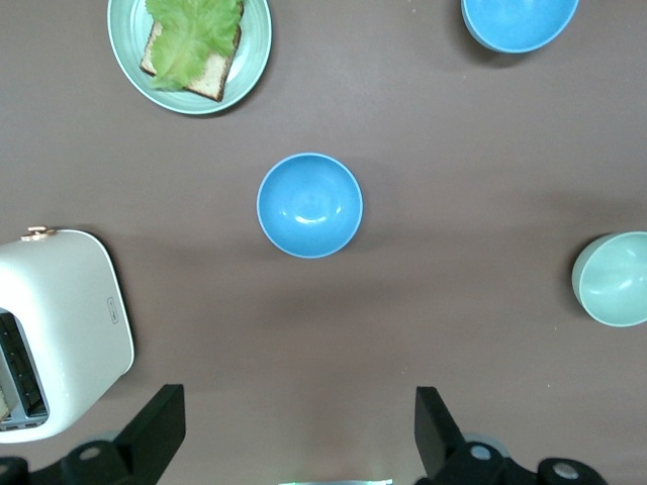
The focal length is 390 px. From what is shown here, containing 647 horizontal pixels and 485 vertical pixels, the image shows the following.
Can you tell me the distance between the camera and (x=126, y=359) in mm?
573

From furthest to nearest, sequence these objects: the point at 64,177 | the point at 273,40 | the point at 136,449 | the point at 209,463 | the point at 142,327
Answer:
the point at 209,463 → the point at 142,327 → the point at 64,177 → the point at 273,40 → the point at 136,449

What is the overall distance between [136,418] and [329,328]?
480mm

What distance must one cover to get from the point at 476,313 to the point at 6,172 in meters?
0.70

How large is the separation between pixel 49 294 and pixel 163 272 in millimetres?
158

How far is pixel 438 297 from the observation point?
581mm

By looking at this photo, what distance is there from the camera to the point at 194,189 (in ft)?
1.78

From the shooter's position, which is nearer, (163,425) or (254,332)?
(163,425)

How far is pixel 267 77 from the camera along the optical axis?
0.51 meters

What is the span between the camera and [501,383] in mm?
616

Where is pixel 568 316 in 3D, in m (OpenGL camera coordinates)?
(0.367, -0.106, -0.590)

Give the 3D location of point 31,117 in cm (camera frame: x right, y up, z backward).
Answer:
(-39.4, 17.3, -51.9)

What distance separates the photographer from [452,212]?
21.66 inches

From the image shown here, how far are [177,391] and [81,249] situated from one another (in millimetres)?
460

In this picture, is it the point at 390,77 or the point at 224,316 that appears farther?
the point at 224,316

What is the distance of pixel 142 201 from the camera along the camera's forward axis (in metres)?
0.55

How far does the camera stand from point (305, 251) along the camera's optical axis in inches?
20.50
